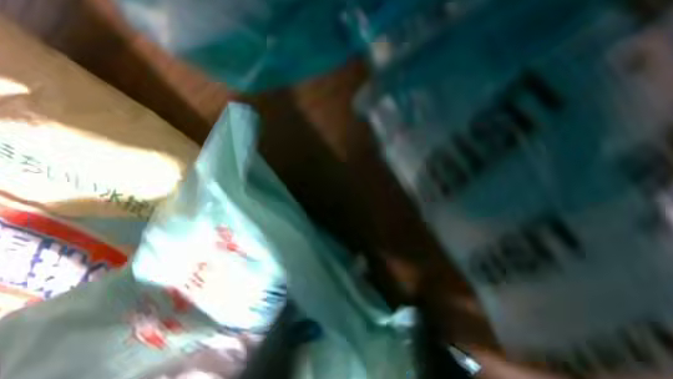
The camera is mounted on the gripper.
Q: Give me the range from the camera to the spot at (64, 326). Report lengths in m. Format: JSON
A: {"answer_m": 0.122}
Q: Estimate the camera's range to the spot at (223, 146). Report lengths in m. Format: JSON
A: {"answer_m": 0.095}
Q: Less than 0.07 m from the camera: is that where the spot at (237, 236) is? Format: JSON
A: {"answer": false}
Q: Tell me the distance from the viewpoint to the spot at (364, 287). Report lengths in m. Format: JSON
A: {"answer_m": 0.104}
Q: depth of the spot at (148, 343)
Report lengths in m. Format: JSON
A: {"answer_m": 0.121}
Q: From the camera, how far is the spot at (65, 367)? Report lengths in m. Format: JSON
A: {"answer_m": 0.119}
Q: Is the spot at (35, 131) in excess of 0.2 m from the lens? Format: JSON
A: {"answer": false}
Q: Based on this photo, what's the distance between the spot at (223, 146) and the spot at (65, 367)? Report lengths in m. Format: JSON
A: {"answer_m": 0.085}
